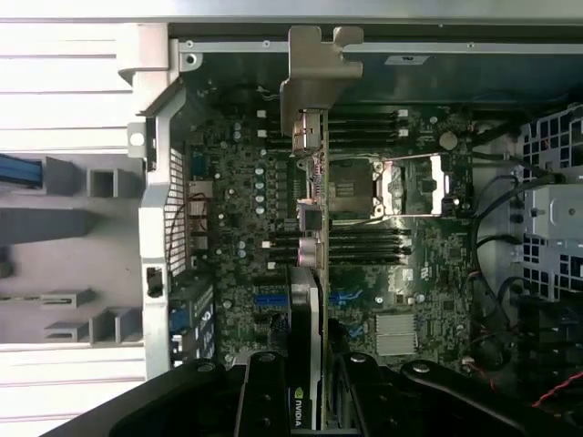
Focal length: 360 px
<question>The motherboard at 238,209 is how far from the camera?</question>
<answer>roughly 384 millimeters</answer>
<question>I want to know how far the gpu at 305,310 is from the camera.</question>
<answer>roughly 135 millimeters</answer>
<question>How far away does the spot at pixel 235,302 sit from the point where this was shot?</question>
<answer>roughly 387 millimeters</answer>
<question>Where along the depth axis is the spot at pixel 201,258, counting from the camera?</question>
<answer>roughly 378 millimeters</answer>
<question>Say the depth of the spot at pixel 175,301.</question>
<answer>roughly 274 millimeters</answer>
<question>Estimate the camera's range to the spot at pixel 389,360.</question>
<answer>roughly 394 millimeters</answer>
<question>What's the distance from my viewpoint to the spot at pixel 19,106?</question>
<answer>roughly 391 millimeters</answer>
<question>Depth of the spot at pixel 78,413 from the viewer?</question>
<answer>roughly 398 millimeters</answer>
